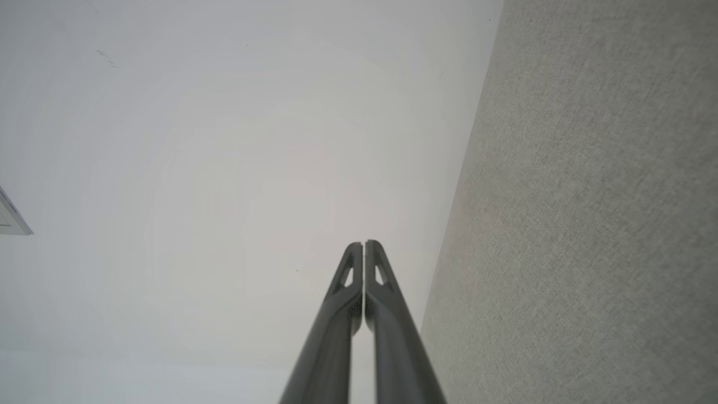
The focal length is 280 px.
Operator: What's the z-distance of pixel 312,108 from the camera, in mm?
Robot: 532
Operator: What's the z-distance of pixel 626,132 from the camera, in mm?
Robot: 142
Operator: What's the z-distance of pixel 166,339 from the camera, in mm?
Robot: 778
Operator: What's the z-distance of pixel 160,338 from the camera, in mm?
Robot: 774
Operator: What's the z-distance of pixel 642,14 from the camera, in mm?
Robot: 133
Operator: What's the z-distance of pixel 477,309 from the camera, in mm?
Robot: 309
